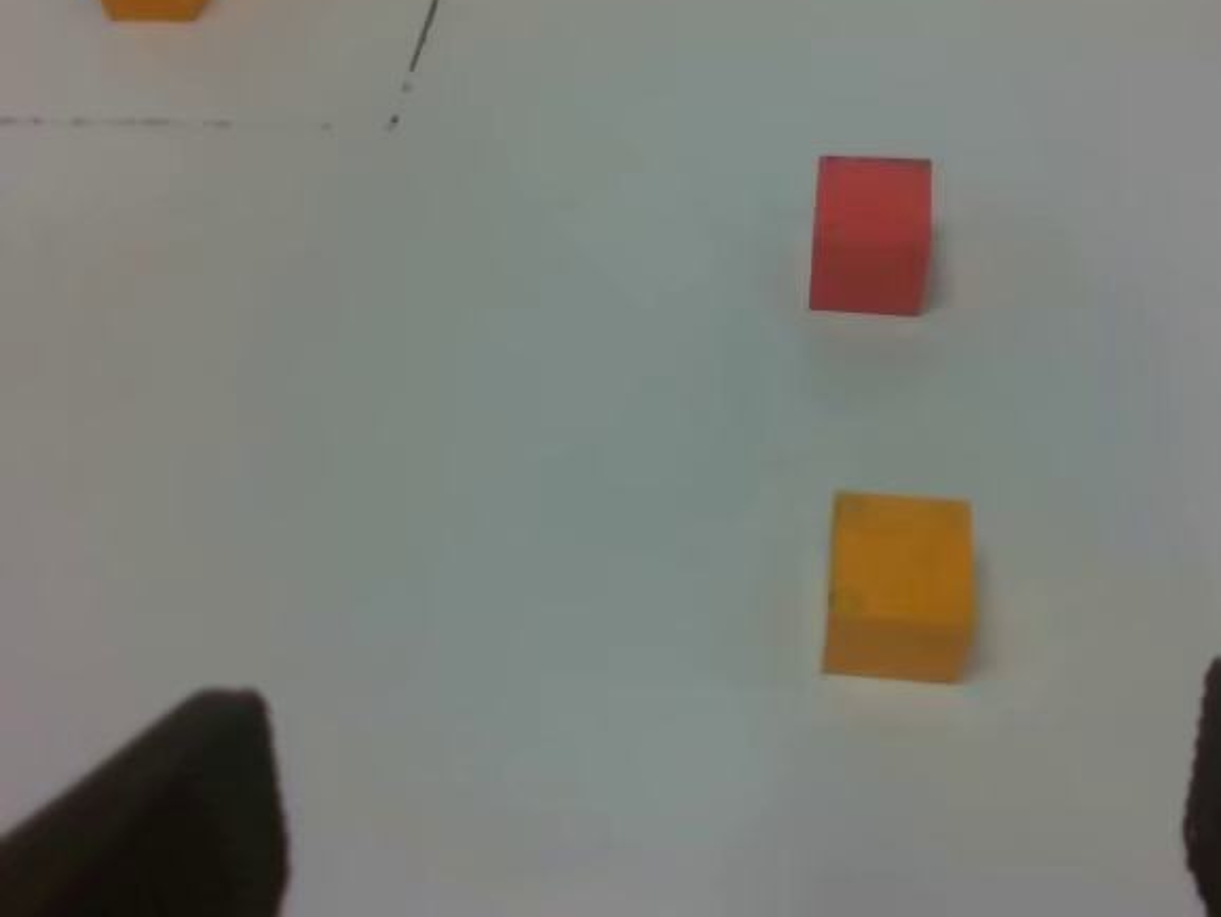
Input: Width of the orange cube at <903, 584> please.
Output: 4.0 cm
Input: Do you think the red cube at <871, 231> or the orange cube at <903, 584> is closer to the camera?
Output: the orange cube
